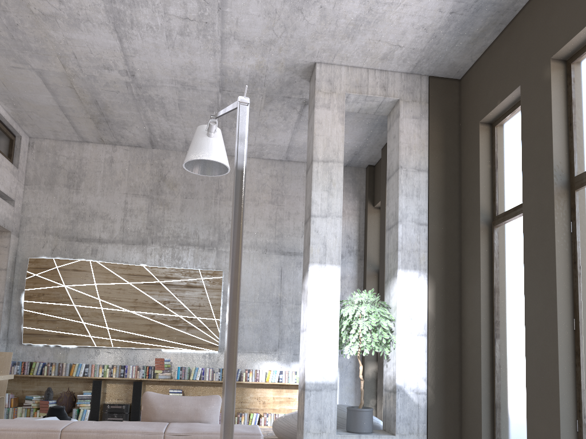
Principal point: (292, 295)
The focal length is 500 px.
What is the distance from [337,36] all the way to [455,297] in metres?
3.53

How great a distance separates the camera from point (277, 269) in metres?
9.66

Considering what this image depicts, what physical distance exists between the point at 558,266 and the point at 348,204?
18.8 ft

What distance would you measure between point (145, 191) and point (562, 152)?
7132 mm

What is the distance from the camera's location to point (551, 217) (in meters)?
4.75

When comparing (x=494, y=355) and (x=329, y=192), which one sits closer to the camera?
(x=494, y=355)

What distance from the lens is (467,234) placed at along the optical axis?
20.9ft

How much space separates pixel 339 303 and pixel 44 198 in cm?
620

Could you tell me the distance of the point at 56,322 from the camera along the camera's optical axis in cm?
879

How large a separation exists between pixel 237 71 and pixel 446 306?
13.9 ft

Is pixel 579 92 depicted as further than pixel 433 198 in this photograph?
No

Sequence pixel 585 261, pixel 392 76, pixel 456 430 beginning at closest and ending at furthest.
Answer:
pixel 585 261, pixel 456 430, pixel 392 76

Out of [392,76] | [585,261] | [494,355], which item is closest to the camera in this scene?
[585,261]

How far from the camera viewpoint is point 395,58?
6435 mm

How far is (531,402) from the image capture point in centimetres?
489

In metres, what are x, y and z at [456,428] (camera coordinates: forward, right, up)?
(6.27, 2.05, -1.67)

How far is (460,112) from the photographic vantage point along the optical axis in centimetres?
678

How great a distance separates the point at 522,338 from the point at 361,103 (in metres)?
3.74

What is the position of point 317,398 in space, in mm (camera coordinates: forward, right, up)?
(6073, 301, -1249)

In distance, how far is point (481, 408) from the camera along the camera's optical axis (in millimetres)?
5820

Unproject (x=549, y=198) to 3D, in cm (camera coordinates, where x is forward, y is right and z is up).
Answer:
(480, 245, 93)

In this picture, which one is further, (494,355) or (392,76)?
(392,76)

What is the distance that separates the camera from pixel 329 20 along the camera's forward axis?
575 cm
